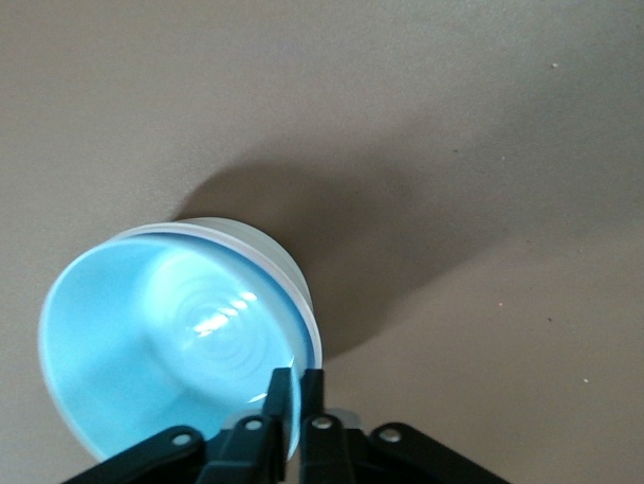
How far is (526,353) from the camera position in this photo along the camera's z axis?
0.699 feet

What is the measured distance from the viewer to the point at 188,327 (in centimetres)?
21.0

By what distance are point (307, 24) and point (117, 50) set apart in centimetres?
9.0

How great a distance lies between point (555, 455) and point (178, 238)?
0.236 metres

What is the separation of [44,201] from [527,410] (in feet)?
0.946

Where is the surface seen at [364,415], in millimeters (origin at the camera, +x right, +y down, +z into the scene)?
(25, 100, 236)

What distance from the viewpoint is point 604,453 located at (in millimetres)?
225

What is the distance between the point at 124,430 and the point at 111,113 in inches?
5.88

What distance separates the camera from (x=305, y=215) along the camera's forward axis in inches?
7.95

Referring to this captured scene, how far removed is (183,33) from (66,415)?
17.3 cm

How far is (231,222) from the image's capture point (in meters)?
0.202

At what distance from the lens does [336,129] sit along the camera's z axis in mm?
189

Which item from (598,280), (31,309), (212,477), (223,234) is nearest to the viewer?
(212,477)

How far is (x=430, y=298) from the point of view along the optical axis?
211 mm

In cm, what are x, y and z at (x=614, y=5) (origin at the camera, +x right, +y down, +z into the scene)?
(11.5, -9.3, 15.9)

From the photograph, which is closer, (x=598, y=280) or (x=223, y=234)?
(x=223, y=234)

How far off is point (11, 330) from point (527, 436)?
0.312 m

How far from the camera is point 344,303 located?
0.216 meters

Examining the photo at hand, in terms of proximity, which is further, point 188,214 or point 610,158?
point 188,214

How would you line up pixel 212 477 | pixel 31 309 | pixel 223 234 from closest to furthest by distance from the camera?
pixel 212 477, pixel 223 234, pixel 31 309

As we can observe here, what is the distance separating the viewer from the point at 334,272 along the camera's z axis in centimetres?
21.1

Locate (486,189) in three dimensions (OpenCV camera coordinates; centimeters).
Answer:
(7.7, -2.5, 18.9)

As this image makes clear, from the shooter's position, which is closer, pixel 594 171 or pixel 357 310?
pixel 594 171
